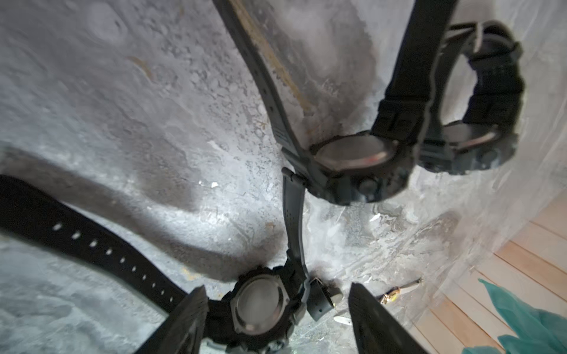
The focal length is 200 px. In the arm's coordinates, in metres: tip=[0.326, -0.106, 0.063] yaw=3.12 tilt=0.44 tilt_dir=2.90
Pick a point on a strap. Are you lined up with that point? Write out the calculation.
Strap: at (83, 242)
Where the gripper would land: (247, 224)
Offset right in the image ≈ -0.072 m
Offset up in the image ≈ 0.030 m, ignoring height (the point only appears below the landing spot because of the viewpoint)
Image right, in the arm's axes = (cos(yaw), sin(yaw)) = (cos(3.12), sin(3.12)) = (-1.000, 0.022)
Image up, in the arm's axes = (-sin(yaw), cos(yaw)) = (-0.022, -1.000)
Move = offset right * image right + offset up * image up = -0.072 * (-1.000, 0.022) + 0.030 * (-0.022, -1.000) = (0.071, -0.032) m
Target = tip + move = (0.326, -0.106) + (0.071, -0.032) = (0.397, -0.138) m
Distance to move = sqrt(0.071^2 + (-0.032)^2) = 0.078 m
Lined up (within 0.02 m)? 0.078 >= 0.02, so no
